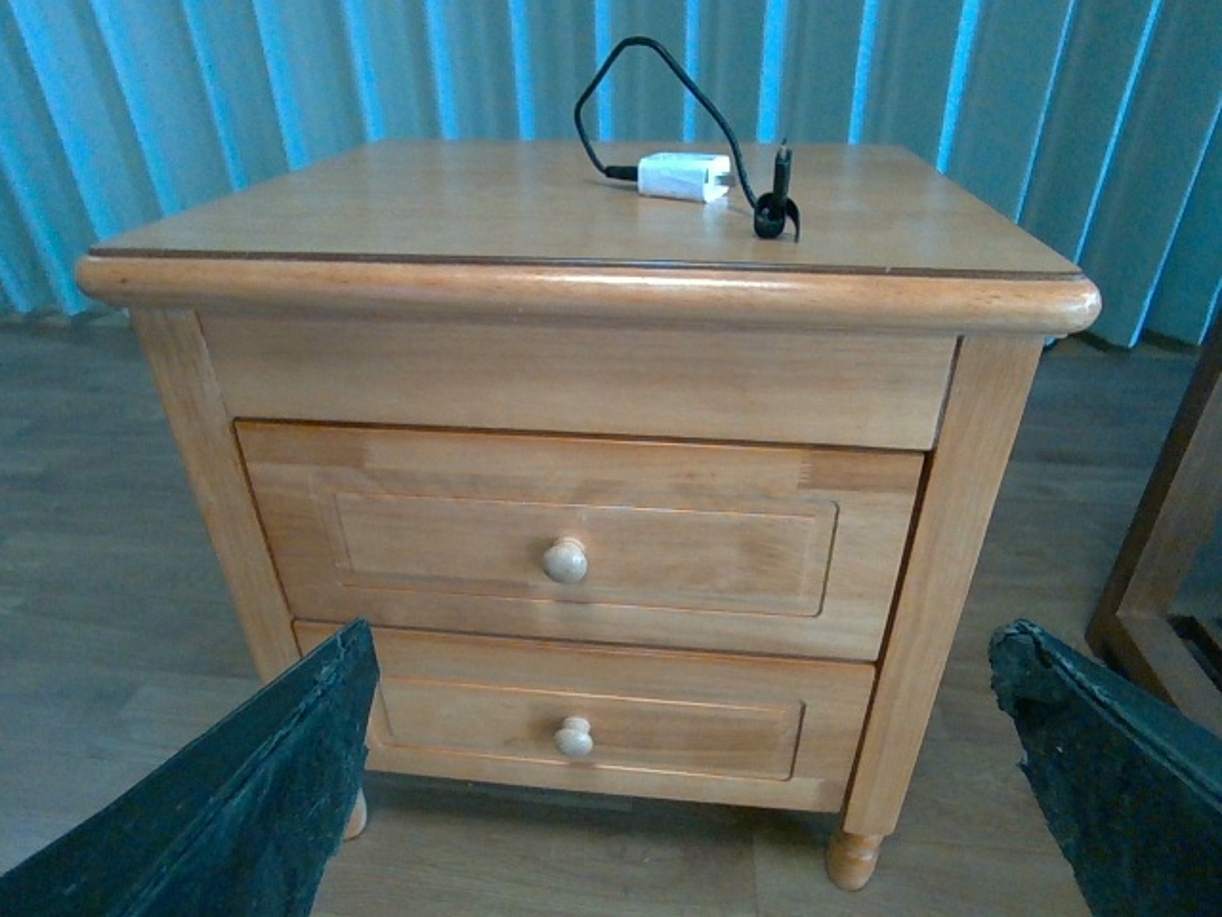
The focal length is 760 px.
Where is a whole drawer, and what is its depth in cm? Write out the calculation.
Pixel: (757, 549)
Opposite edges: (265, 523), (899, 557)
Apparent size = sqrt((899 - 265)**2 + (557 - 523)**2) = 635 px
Physical size ~ 38.2 cm
Distance = focal length * physical size / apparent size = 760 * 38.2 / 635 = 45.7 cm
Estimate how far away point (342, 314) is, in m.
0.386
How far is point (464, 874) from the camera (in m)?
0.626
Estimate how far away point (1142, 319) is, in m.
1.571
